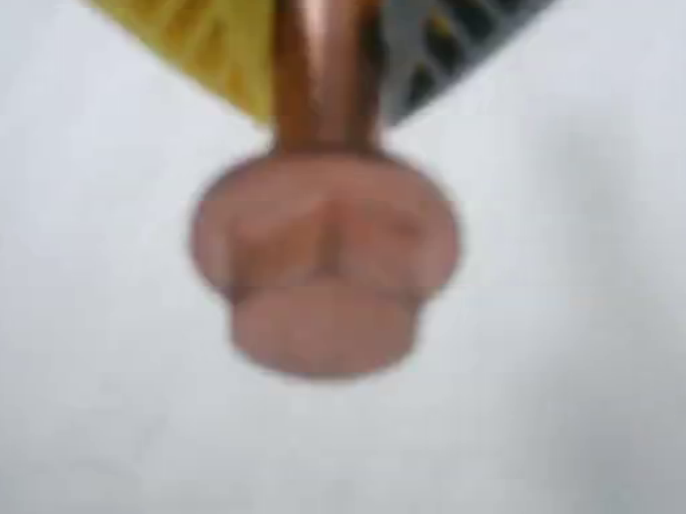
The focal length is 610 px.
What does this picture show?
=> A copper-coloured bolt-like object with a rounded, flanged head is held between a yellow gripper finger and a grey one above a pale surface.
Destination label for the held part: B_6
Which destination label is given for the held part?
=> B_6
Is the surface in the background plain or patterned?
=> Plain
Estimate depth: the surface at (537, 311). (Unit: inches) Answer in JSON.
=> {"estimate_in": 7.7}
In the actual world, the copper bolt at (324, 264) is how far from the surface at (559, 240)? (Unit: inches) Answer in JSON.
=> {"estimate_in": 5.6}
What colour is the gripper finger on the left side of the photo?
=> Yellow
